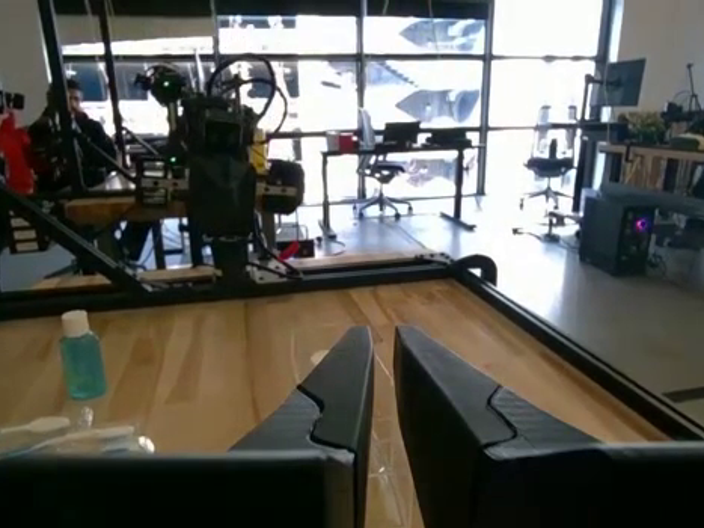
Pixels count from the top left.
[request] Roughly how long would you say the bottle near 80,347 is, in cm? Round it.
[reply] 9 cm, roughly.
